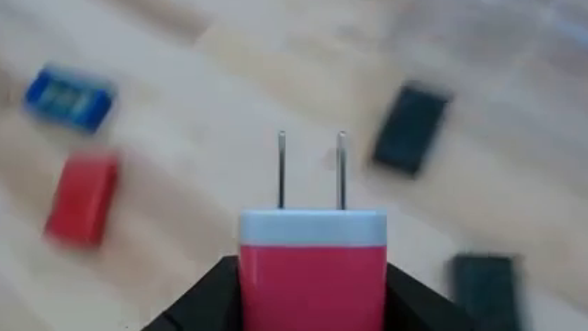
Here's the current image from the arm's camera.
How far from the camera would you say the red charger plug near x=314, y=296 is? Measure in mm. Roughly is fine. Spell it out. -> eighty-three millimetres
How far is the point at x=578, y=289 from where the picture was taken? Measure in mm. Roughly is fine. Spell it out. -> two hundred sixty-nine millimetres
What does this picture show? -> A pinkish-red and white plug with two metal prongs is held in a black gripper above a pale surface, with blurry blue, red and black objects lying around.
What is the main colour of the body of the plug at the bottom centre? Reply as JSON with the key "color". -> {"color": "pinkish red"}
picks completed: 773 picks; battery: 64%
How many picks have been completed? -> 773 picks have been completed.
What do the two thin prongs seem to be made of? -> Shiny metal
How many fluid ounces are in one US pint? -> There are 16 US fluid ounces in one US pint.
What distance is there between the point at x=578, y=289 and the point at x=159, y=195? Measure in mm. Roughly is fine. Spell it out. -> two hundred sixty-seven millimetres
